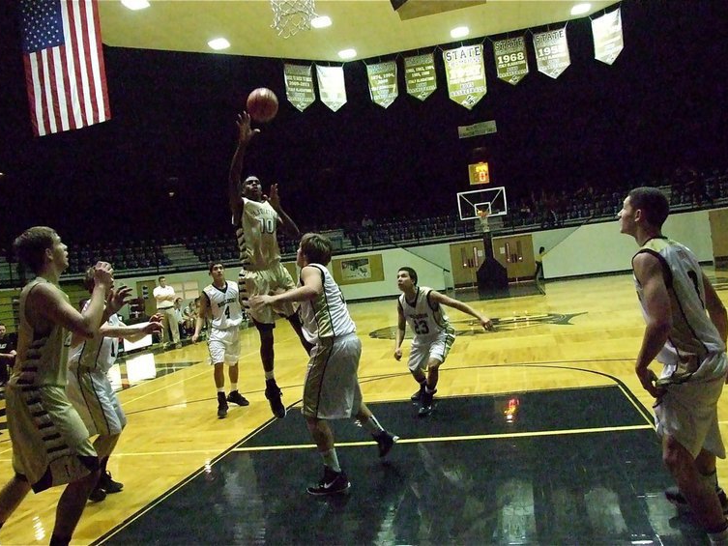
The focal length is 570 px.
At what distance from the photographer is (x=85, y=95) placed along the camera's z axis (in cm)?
702

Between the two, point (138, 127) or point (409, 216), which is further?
point (409, 216)

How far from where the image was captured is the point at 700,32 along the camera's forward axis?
696 inches

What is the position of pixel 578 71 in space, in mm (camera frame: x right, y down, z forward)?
(7418, -6986, 19660)

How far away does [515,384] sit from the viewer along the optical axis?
631 cm

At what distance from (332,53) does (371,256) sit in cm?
832

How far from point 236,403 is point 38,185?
14.9 m

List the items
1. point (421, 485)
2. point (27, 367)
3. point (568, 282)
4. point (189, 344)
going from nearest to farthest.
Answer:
point (27, 367) < point (421, 485) < point (189, 344) < point (568, 282)

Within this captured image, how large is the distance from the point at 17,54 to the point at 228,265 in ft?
36.3

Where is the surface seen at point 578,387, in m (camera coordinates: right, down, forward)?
(2.20, 1.18, 5.84)

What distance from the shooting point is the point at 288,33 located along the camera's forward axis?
44.7 feet

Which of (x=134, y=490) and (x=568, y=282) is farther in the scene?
(x=568, y=282)

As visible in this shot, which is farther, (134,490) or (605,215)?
(605,215)

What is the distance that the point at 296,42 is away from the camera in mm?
14939

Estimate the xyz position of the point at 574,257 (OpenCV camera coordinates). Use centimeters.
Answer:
(774, -57, 2090)

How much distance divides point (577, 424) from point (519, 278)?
17.2 metres

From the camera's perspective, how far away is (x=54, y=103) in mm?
7087

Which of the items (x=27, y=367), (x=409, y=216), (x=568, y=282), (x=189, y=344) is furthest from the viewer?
(x=409, y=216)

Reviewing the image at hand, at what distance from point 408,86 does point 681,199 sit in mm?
11139

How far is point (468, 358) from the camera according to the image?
27.1ft

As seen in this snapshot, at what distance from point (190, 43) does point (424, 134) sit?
10.3 m

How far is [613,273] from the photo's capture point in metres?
20.5

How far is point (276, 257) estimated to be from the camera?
195 inches
